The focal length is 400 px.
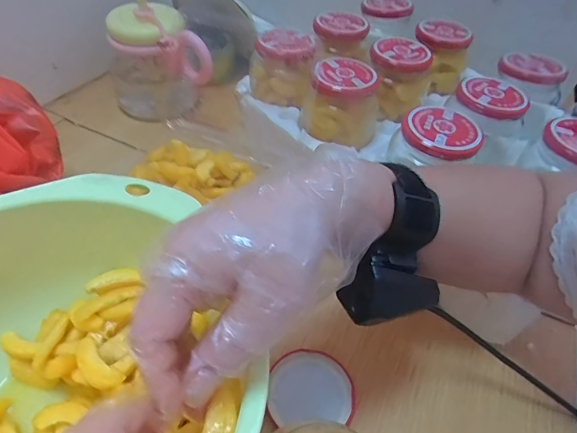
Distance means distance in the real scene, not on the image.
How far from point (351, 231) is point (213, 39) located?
0.58 meters

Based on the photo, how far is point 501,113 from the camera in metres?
0.39

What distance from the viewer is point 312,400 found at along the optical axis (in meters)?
0.33

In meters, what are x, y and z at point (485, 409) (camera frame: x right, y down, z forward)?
(0.160, 0.157, 0.329)

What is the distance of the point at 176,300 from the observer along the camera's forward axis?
0.574 ft

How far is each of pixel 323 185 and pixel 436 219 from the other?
0.09 metres

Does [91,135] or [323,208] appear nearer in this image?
[323,208]

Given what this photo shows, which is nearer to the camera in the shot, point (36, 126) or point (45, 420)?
point (45, 420)

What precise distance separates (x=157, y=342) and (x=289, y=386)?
180 millimetres

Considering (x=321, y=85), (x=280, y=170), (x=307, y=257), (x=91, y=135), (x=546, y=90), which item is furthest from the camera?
(x=91, y=135)

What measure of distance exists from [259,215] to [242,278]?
0.03 meters

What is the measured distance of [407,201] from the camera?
24.2 centimetres

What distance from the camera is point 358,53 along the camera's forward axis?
519mm

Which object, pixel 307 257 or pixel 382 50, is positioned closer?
pixel 307 257

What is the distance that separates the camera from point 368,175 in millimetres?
223

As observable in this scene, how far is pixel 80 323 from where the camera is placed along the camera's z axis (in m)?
0.30

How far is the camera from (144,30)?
0.49 metres

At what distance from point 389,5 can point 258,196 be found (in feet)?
1.60

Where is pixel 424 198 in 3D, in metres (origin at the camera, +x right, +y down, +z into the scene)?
(0.084, -0.011, 0.249)

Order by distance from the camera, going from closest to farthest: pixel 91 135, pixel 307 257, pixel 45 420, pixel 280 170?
pixel 307 257 < pixel 280 170 < pixel 45 420 < pixel 91 135

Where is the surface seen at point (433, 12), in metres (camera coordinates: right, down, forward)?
(0.189, -0.264, 0.524)

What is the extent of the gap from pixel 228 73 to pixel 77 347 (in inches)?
20.35

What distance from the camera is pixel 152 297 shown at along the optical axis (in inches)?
6.84
